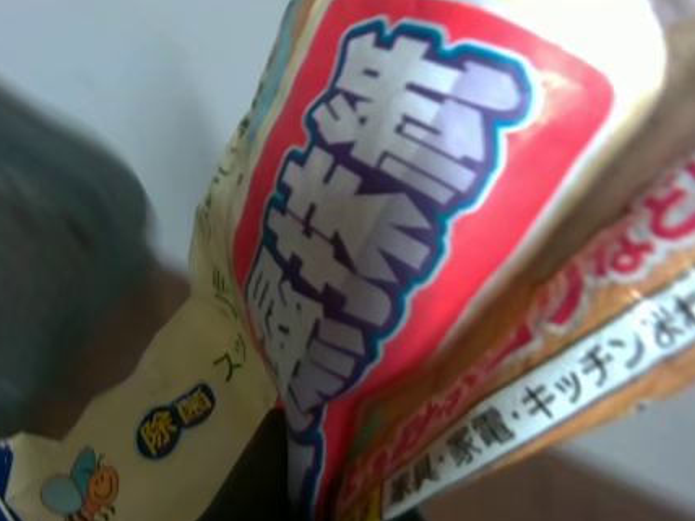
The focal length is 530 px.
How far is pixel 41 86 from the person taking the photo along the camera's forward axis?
1.594 ft

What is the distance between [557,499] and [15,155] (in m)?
0.760

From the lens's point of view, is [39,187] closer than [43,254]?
Yes

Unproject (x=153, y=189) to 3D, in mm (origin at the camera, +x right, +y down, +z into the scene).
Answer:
(-209, -77, 551)

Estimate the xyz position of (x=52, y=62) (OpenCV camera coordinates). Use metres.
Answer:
(-0.278, -0.187, 0.470)

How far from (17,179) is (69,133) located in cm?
4.7

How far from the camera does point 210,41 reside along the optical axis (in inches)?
17.60

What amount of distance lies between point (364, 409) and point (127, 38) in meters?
0.477

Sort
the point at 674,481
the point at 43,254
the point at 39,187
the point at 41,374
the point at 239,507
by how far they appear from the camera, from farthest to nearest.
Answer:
the point at 674,481, the point at 41,374, the point at 43,254, the point at 39,187, the point at 239,507

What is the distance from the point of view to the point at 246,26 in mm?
437

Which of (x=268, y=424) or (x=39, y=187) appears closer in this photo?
(x=268, y=424)

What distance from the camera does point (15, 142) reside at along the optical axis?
0.914 ft

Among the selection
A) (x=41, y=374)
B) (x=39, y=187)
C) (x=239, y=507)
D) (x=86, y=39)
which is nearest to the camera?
(x=239, y=507)

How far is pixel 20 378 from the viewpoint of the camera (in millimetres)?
405

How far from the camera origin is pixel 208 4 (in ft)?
1.404

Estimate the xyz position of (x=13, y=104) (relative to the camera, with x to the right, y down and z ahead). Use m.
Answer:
(-0.183, -0.086, 0.273)

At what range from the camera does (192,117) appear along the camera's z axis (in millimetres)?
495

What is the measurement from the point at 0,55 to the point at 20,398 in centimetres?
32.0

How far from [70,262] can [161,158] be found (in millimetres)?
230

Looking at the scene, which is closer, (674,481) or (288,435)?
(288,435)

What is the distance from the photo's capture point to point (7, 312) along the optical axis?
14.34 inches

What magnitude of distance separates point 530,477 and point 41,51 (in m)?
0.773

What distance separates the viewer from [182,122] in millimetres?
498
